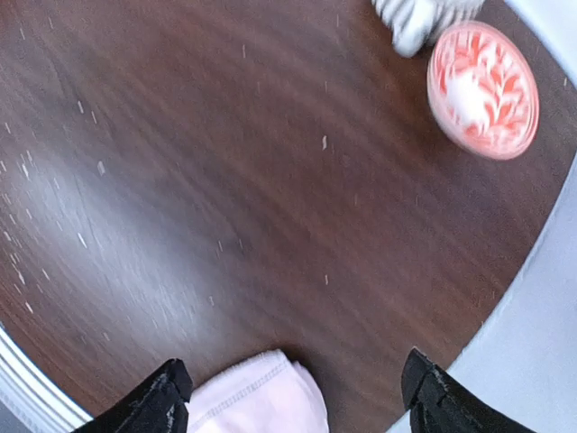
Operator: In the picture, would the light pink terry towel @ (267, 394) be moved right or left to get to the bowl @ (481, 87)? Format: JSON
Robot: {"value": "right"}
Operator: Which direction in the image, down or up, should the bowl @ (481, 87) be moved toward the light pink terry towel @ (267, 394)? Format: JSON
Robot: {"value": "down"}
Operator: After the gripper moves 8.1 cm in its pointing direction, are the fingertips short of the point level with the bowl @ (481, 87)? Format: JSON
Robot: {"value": true}
